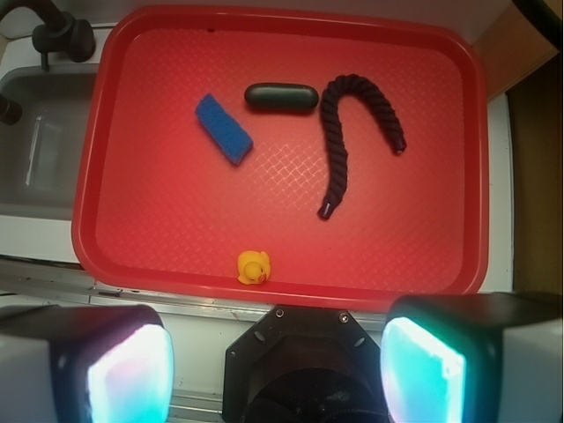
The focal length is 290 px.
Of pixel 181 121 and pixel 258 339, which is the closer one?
pixel 258 339

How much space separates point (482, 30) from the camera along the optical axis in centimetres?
27.7

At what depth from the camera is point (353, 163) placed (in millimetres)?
288

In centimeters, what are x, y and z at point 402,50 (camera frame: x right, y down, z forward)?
(14.5, -17.8, 30.1)

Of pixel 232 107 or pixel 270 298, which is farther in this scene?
pixel 232 107

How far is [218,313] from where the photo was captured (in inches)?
10.69

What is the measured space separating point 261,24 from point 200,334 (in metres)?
0.326

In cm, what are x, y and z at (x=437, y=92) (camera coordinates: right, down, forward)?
(17.9, -13.0, 29.5)

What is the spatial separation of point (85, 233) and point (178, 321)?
12.8 centimetres

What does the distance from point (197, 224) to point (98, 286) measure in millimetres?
121

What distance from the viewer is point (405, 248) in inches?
10.92

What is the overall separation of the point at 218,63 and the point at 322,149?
0.145 m

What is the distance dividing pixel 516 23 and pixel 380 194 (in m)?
0.205

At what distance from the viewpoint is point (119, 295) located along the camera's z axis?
28.5 cm

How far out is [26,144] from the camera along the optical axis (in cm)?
31.1

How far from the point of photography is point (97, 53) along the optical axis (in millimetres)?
315

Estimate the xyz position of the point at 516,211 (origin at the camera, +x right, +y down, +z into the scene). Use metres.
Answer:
(0.259, -0.004, 0.283)

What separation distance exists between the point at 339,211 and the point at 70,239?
280mm

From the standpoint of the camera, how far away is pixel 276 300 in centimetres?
26.4

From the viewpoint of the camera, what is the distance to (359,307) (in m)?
0.261

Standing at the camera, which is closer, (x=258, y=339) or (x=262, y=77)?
(x=258, y=339)
